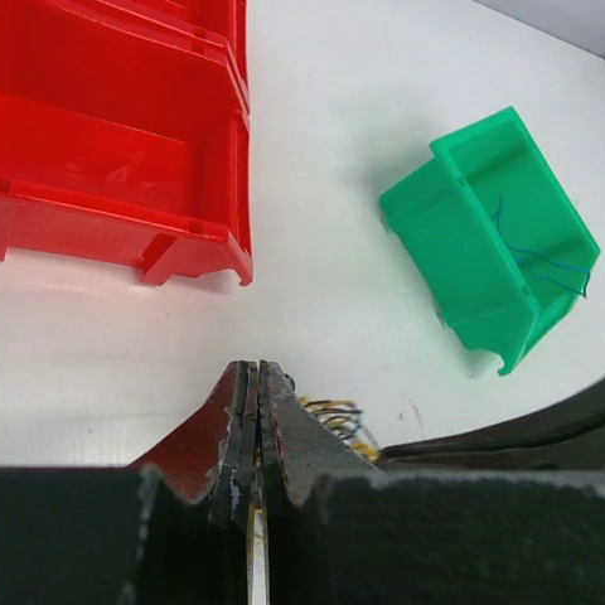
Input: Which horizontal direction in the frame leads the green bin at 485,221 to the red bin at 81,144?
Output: left
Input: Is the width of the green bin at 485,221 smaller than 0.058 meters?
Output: no
